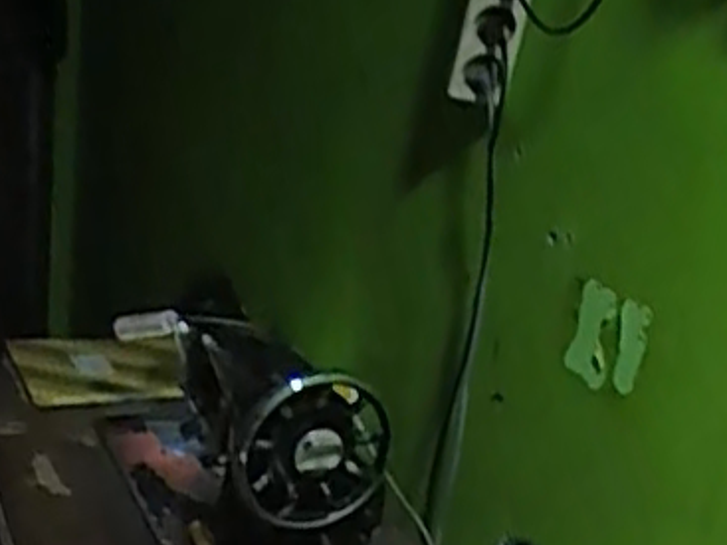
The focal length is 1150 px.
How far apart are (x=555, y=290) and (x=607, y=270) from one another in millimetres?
75

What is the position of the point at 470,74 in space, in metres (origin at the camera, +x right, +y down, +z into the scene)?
(0.089, -0.164, 0.953)

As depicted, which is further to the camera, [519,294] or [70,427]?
[70,427]

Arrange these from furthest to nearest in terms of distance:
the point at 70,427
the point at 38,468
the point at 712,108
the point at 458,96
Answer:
the point at 70,427 > the point at 38,468 > the point at 458,96 > the point at 712,108

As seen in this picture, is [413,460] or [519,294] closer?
[519,294]

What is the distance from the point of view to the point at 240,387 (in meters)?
1.145

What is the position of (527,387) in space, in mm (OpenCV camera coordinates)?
(153, 107, 1064)

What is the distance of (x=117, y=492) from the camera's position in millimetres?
1102

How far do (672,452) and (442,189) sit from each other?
0.337 metres

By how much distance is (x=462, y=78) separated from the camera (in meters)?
0.963

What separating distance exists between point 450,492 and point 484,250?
268mm

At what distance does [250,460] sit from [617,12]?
44.1cm

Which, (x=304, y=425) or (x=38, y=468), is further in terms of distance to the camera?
(x=38, y=468)

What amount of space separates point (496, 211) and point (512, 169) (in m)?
0.038

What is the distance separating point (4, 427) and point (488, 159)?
1.961 feet

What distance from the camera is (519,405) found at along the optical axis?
1.077 meters

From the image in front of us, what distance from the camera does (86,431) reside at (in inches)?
49.28

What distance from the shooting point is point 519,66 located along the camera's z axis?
3.158 feet

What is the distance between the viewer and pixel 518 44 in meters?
0.948

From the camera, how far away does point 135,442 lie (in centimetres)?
120.6

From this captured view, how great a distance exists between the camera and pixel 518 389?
3.505ft

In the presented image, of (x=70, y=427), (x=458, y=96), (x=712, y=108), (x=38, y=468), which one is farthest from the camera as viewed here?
(x=70, y=427)

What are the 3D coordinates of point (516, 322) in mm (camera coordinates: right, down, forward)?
(137, 44, 1028)
